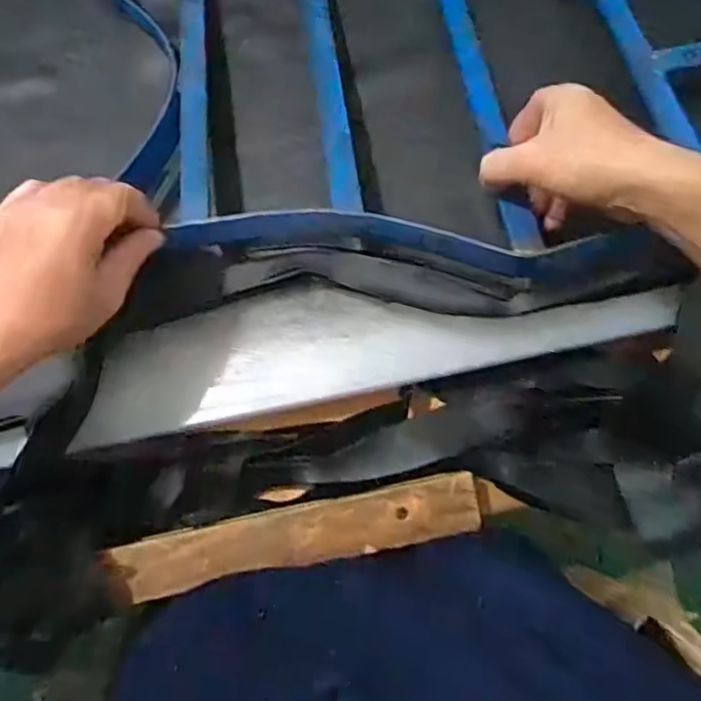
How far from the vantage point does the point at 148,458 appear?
484 mm

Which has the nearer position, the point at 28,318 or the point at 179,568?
the point at 28,318

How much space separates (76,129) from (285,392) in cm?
26.4

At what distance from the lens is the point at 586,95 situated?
357 millimetres

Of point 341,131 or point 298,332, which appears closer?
point 341,131

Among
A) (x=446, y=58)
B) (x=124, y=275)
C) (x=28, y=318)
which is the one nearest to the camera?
(x=28, y=318)

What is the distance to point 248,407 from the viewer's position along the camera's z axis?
1.607 ft

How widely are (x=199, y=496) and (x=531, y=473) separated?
9.68 inches

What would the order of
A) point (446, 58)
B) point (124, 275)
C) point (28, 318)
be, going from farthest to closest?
point (446, 58)
point (124, 275)
point (28, 318)

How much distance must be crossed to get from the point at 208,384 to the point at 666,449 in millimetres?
332

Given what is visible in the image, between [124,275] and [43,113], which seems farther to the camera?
[43,113]

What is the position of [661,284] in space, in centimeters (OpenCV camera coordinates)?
(22.3, -4.9, 44.0)

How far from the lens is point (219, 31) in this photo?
0.492m

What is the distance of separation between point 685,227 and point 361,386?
25.0cm

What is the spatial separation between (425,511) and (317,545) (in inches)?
3.07

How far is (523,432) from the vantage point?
482 millimetres

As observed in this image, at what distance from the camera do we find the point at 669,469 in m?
0.447

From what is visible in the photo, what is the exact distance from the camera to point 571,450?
47.6 centimetres

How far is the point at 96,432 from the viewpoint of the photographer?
472 mm

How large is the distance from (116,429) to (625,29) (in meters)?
0.477

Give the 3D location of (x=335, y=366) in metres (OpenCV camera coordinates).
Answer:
(-0.011, 0.009, 0.483)

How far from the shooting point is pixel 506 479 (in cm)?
48.4

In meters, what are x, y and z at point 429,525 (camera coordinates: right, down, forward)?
(0.056, 0.117, 0.465)
